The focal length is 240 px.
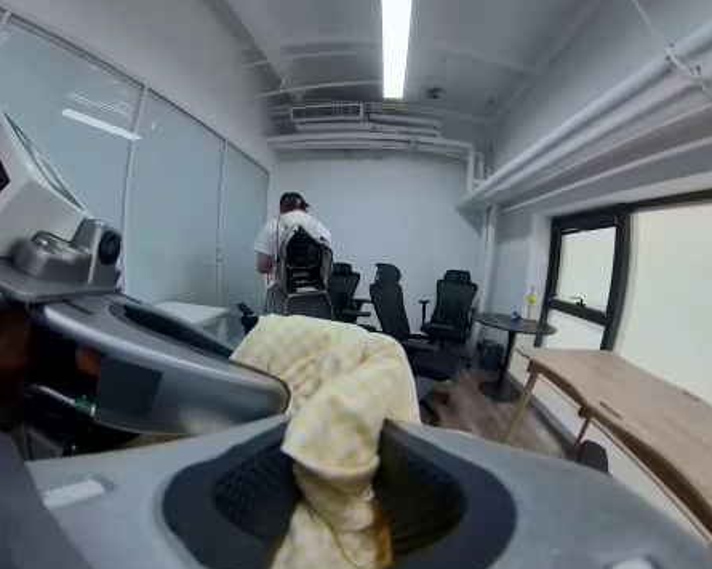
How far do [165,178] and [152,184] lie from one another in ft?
0.529

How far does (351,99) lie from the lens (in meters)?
3.181

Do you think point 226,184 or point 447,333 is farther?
point 226,184

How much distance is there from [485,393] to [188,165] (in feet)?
12.683

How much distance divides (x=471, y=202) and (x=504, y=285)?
1220 mm

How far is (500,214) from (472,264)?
83.8cm

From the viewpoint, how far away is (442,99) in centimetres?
296.5

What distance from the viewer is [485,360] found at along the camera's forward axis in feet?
9.928

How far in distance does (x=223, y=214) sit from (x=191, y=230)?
574 millimetres

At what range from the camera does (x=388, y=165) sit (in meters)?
3.606

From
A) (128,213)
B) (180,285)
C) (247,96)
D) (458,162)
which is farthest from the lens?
(458,162)

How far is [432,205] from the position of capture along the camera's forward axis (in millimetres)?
3591

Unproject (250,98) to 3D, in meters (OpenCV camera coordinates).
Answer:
(-1.388, -2.598, 2.703)

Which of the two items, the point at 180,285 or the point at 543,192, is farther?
the point at 543,192

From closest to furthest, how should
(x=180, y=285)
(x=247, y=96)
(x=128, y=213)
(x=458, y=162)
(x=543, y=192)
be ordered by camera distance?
1. (x=128, y=213)
2. (x=180, y=285)
3. (x=543, y=192)
4. (x=247, y=96)
5. (x=458, y=162)

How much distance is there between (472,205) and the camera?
3.304 metres

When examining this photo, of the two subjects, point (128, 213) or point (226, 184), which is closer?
point (128, 213)

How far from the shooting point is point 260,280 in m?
3.662

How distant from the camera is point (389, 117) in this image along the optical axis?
10.176ft

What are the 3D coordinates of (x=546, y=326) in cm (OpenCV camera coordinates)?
(200.4, 41.5, 219.4)

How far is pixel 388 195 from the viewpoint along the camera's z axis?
3.638 meters

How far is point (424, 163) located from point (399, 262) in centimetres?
161.3

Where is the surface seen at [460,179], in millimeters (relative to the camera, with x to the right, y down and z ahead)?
(1628, -1632, 3524)
